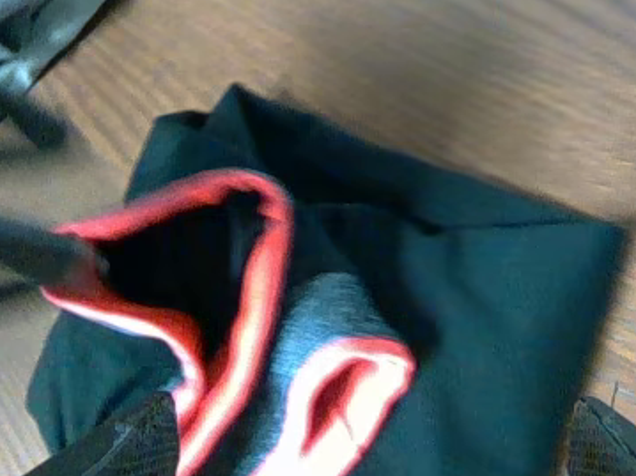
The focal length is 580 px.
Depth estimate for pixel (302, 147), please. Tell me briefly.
Measured from the camera, pixel (302, 147) is 11.9 in away.
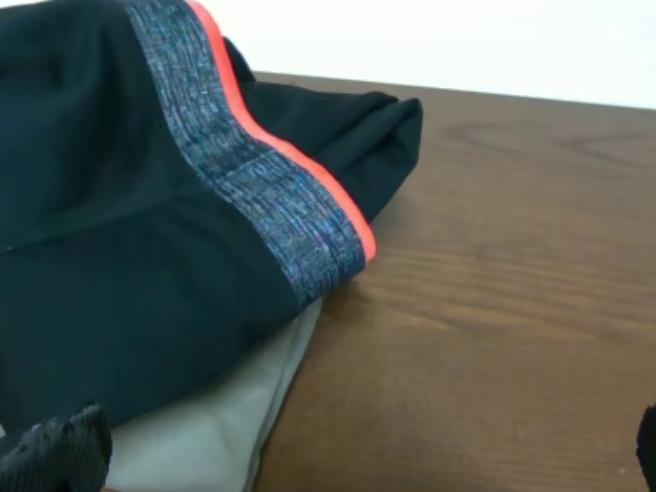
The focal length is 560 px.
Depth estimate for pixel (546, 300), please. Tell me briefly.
Measured from the camera, pixel (546, 300) is 13.6 in away.
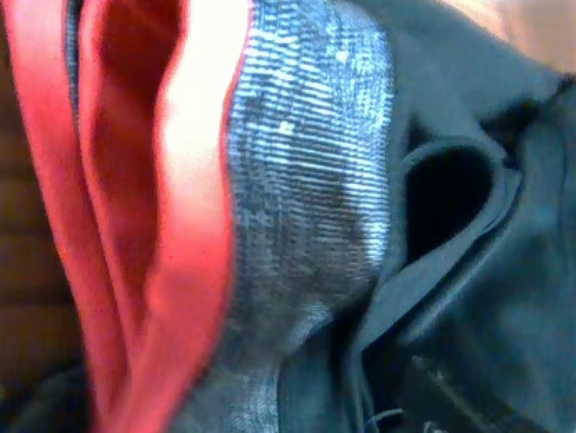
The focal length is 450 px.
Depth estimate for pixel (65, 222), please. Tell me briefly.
Measured from the camera, pixel (65, 222) is 3.4 in away.
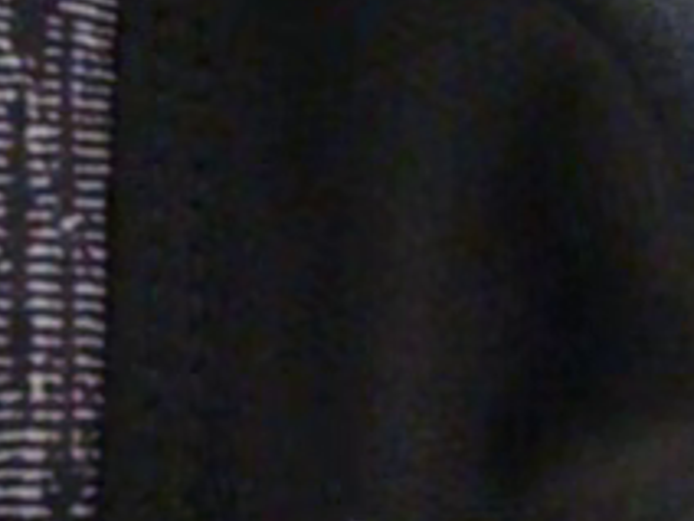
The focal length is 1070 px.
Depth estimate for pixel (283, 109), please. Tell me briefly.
Measured from the camera, pixel (283, 109) is 3.7 in away.
